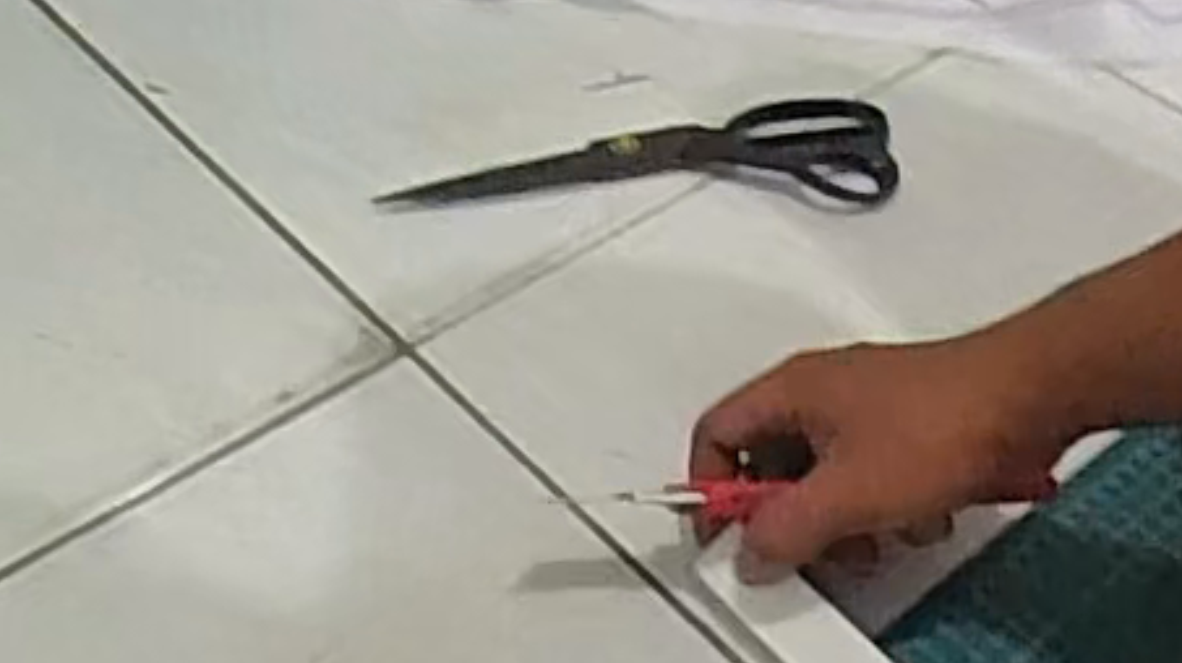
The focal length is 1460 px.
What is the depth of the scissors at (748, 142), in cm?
69.0
